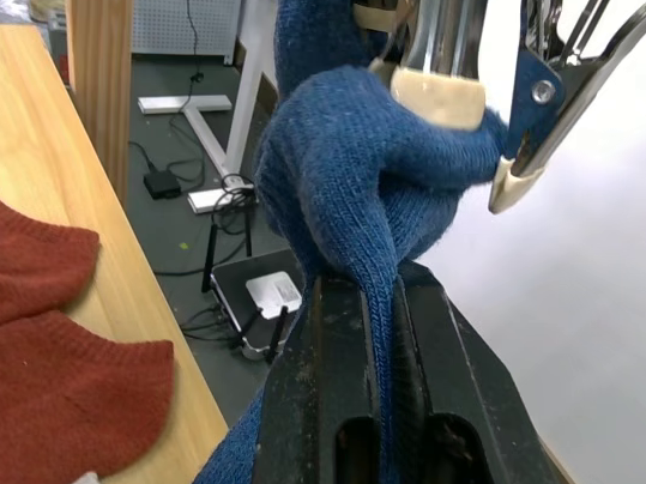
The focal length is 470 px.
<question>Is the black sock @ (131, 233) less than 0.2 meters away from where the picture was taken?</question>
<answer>not in this picture</answer>
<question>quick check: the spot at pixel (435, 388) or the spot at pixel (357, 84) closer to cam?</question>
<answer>the spot at pixel (435, 388)</answer>
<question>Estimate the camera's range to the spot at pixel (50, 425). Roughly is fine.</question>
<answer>0.22 meters</answer>
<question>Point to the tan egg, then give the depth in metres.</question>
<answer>not found</answer>
